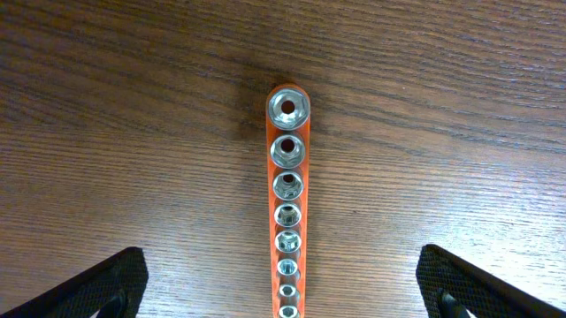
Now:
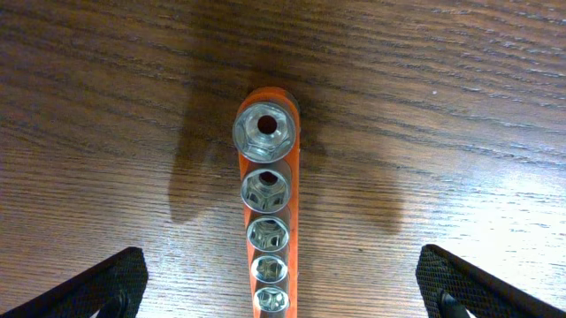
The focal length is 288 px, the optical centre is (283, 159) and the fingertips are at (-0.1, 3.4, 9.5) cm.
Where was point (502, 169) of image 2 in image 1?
[456, 145]
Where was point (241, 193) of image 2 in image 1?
[269, 155]
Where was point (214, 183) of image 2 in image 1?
[243, 156]
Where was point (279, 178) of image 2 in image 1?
[297, 143]
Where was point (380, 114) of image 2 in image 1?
[366, 103]
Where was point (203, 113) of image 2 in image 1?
[239, 102]
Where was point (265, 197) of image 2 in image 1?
[285, 159]
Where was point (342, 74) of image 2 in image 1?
[339, 75]
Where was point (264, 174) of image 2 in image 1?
[286, 142]
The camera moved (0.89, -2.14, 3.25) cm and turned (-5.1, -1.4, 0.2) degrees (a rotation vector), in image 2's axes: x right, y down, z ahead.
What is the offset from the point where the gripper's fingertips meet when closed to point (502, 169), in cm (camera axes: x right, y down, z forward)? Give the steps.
Match in image 1: (456, 145)
Lens distortion: small
With the camera's turn undone = (456, 145) rotated by (5.1, 1.4, -0.2) degrees = (467, 118)
Shift in y = 118 − 169 = -51 px
Pixels from centre = 118 − 159 = -41 px
Depth = (focal length × move down − pixels from centre × move ahead) / shift = (288 × (-2.14) − (-41) × 3.25) / (-51) = (-616.32 − (-133.25)) / (-51) = -483.07 / (-51) = 9.5 cm
Right of the camera = (x − centre x) × depth / focal length = (502 − 283) × 9.5 / 288 = 7.2 cm
Down from the camera = (y − centre y) × depth / focal length = (169 − 159) × 9.5 / 288 = 0.3 cm
From the fingertips = (right, down, depth) − fingertips = (7.2, 0.3, 9.5) − (-0.1, 3.4, 9.5) = (7.3, -3.1, 0.0) cm
Would the fingertips close on that exact spot? no
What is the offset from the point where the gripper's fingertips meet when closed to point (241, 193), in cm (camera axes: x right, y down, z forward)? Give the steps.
Match in image 1: (269, 155)
Lens distortion: small
With the camera's turn undone = (269, 155) rotated by (5.1, 1.4, -0.2) degrees = (276, 129)
Shift in y = 129 − 193 = -64 px
Pixels from centre = 129 − 159 = -30 px
Depth = (focal length × move down − pixels from centre × move ahead) / shift = (288 × (-2.14) − (-30) × 3.25) / (-64) = (-616.32 − (-97.5)) / (-64) = -518.82 / (-64) = 8.1 cm
Right of the camera = (x − centre x) × depth / focal length = (241 − 283) × 8.1 / 288 = -1.2 cm
Down from the camera = (y − centre y) × depth / focal length = (193 − 159) × 8.1 / 288 = 1.0 cm
From the fingertips = (right, down, depth) − fingertips = (-1.2, 1.0, 8.1) − (-0.1, 3.4, 9.5) = (-1.1, -2.4, -1.4) cm
Would the fingertips close on that exact spot? no
